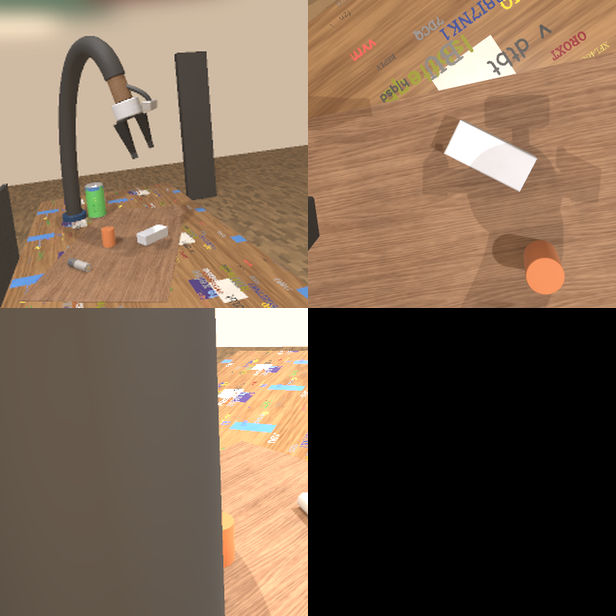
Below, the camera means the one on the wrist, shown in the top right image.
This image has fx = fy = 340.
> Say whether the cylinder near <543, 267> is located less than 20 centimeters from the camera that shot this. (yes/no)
no
